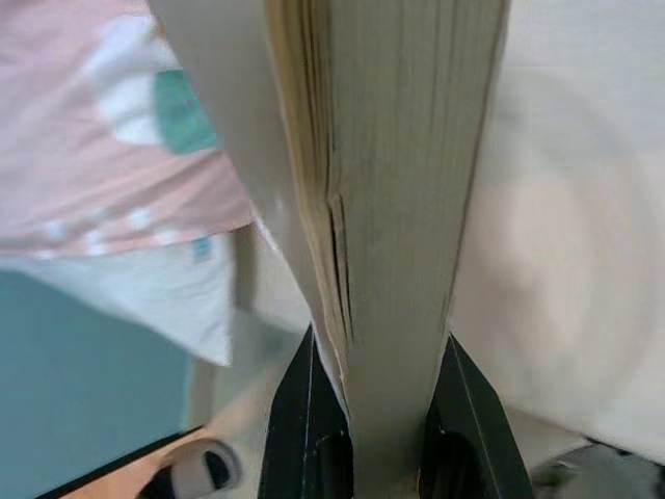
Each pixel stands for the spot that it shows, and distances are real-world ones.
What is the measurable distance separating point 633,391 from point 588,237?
0.069 metres

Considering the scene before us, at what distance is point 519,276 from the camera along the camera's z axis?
0.200 metres

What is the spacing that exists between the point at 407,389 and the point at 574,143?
0.541 feet

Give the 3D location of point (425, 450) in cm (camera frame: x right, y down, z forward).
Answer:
(1.5, 3.5, 7.0)

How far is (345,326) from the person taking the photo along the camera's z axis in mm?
61

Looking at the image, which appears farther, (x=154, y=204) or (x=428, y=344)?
(x=154, y=204)

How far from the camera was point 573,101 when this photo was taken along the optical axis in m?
0.184

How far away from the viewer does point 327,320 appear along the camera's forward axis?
0.198 feet

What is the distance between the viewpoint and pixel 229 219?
0.906 feet

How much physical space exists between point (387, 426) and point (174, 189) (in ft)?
0.775

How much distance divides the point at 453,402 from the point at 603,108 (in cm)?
16.8

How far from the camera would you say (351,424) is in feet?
0.220

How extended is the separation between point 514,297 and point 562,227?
0.039 m

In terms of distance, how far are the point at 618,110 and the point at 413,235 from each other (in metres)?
0.169

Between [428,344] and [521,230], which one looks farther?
[521,230]

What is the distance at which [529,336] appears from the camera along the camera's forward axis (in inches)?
7.85

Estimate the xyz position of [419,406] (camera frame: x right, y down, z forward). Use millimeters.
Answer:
(14, 27, 69)

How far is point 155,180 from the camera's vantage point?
263 mm

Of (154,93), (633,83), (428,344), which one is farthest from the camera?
(154,93)

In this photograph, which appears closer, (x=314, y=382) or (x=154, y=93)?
(x=314, y=382)

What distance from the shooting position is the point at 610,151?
17.9 centimetres

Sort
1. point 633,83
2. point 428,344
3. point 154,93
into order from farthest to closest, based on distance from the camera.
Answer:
point 154,93 > point 633,83 > point 428,344

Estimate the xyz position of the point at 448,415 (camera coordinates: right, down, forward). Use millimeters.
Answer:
(18, 27, 66)
